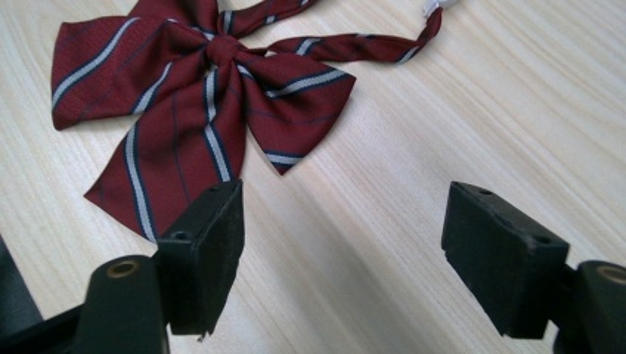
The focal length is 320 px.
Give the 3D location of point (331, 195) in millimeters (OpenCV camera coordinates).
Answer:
(9, 8, 152)

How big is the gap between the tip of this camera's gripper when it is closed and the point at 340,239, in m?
0.040

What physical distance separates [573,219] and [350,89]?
0.120 meters

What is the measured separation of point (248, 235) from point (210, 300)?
0.248ft

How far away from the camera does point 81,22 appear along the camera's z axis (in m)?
0.171

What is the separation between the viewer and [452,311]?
139 mm

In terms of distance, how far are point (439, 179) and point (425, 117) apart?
0.106ft

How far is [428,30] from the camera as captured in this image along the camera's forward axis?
169mm

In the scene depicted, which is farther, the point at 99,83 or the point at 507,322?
the point at 99,83

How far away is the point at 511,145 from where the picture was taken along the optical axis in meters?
0.157

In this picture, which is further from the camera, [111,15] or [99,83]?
[111,15]

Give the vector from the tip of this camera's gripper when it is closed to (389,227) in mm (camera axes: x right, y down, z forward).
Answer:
(27, 15, 35)

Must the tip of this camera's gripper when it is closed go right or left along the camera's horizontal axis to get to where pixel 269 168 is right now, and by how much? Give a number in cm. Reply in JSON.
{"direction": "left", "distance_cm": 3.0}

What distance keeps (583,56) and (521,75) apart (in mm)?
36

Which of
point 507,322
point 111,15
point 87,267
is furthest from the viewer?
point 111,15

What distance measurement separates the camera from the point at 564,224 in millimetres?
147

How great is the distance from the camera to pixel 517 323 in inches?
2.78

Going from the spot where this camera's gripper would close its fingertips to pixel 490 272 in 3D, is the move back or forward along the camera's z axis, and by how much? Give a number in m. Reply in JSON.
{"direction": "back", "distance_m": 0.034}

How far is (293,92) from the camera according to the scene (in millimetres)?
152

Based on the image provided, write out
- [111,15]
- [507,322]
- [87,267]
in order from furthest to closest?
[111,15] > [87,267] > [507,322]

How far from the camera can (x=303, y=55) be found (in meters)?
0.165

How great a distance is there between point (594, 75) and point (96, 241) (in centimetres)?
26.1

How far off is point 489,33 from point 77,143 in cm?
22.4

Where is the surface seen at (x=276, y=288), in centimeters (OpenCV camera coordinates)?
(-1.6, 4.9, 14.2)

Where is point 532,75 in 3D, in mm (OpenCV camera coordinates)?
(115, -53, 166)

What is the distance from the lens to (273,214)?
0.150m

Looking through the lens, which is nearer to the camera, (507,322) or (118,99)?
(507,322)
